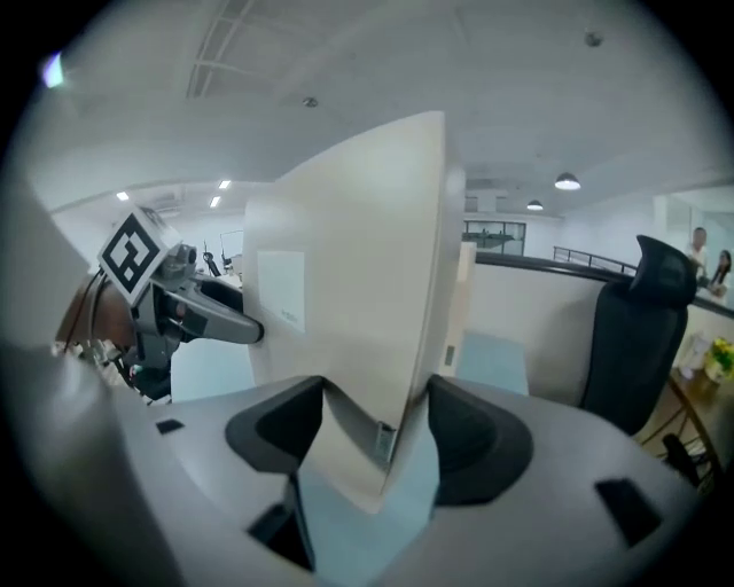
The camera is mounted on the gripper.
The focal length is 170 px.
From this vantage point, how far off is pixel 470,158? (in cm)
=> 373.0 centimeters
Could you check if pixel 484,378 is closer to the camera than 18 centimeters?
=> no
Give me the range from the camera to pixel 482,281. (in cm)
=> 53.1 centimeters
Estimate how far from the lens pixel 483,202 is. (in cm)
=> 500.4 centimeters
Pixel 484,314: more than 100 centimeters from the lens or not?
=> no
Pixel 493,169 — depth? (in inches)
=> 155.2 inches
